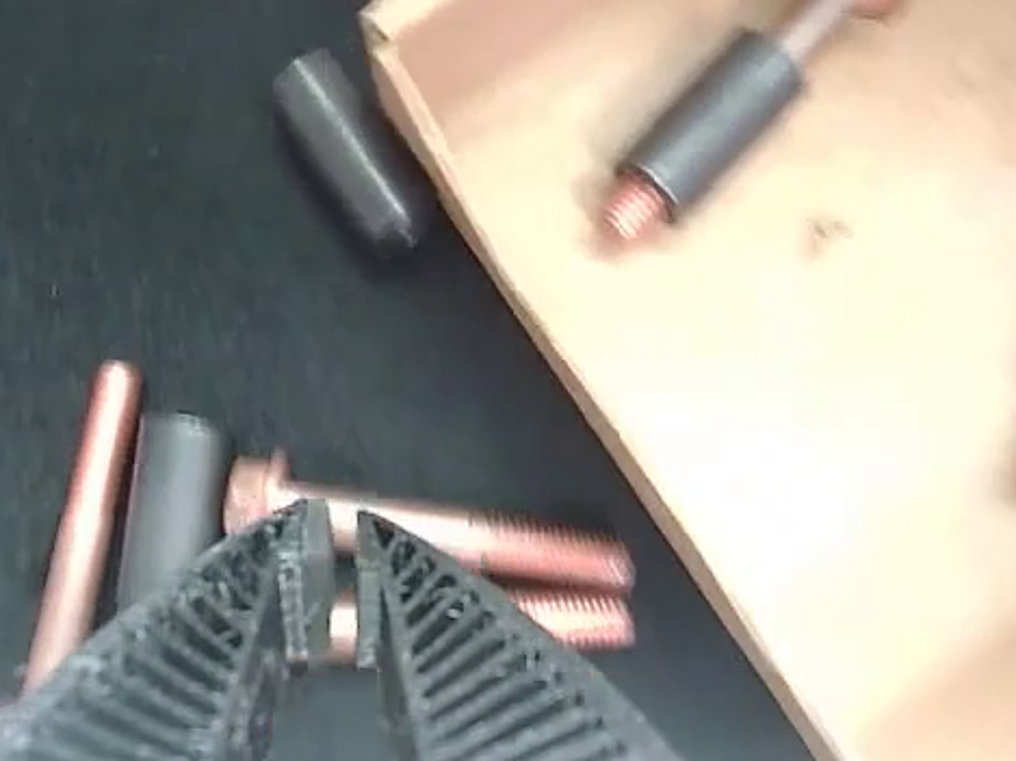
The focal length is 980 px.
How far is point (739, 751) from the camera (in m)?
0.194
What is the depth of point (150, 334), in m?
0.206
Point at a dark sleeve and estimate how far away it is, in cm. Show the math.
Position in the image: (172, 499)
Edges: (129, 508), (219, 521)
Apparent span = √((219 − 129)² + (521 − 508)²) = 91 px
True span ≈ 1.7 cm
Depth = focal length × true span ÷ apparent span = 980 × 1.7 ÷ 91 = 18.3 cm
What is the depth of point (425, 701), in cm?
9.6
